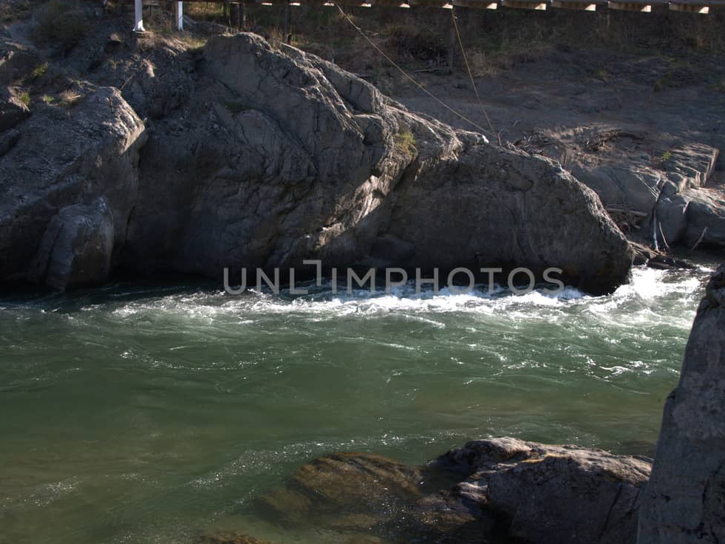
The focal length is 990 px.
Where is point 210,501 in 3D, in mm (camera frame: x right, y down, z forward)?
(-1322, 1995, 8617)

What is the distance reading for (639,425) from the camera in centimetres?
1049

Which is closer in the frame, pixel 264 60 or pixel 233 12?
pixel 264 60

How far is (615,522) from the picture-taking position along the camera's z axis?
7.72 metres

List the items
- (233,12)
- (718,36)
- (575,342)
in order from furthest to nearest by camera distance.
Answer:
(718,36) > (233,12) > (575,342)

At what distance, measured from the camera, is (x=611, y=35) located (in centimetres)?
2673

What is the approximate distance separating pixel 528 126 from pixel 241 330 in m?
10.0

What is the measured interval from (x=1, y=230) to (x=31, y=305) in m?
1.32

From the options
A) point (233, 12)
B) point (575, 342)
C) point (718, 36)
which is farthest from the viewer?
point (718, 36)

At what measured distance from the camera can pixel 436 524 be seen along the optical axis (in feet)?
27.0

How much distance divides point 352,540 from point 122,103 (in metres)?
9.98

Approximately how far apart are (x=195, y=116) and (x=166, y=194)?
4.76 ft

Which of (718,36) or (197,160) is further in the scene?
(718,36)

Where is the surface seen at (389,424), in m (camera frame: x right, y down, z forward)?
(0.29, 1.63, 10.51)

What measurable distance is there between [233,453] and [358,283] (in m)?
6.96

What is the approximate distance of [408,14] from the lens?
1064 inches

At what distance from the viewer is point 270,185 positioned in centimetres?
1581

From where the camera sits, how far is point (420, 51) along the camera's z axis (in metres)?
25.2

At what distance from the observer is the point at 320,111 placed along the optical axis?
16135mm

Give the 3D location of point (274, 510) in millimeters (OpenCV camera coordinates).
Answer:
(-751, 2038, 8459)

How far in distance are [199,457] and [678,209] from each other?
12453 millimetres

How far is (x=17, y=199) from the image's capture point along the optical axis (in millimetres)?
14698

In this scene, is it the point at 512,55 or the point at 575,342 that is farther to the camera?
the point at 512,55
